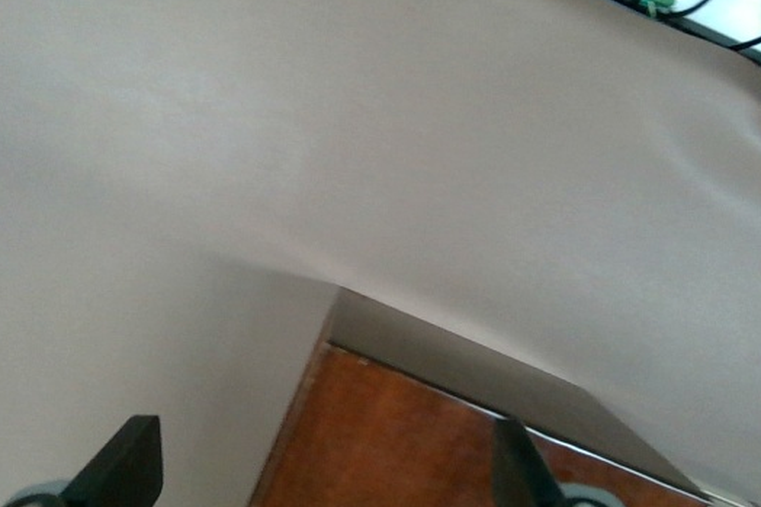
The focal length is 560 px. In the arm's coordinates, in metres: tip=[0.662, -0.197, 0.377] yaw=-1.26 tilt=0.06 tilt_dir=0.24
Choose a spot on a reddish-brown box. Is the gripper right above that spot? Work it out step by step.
Reddish-brown box: pixel (403, 491)
Going straight down, the gripper lands at: (350, 286)
Error right in the image ≈ 0.034 m
Error up in the image ≈ -0.100 m
Image right, in the arm's axes = (cos(yaw), sin(yaw)) = (cos(-1.26), sin(-1.26)) = (0.306, -0.952)
Image up, in the arm's axes = (-sin(yaw), cos(yaw)) = (0.952, 0.306)
Move = error right × image right + error up × image up = 0.034 × (0.306, -0.952) + (-0.100) × (0.952, 0.306) = (-0.085, -0.063) m
Target = tip + move = (0.662, -0.197) + (-0.085, -0.063) = (0.577, -0.260) m
Length of the move = √((-0.085)² + (-0.063)²) = 0.106 m
Lined up (within 0.02 m)? 0.106 ≥ 0.02, so no
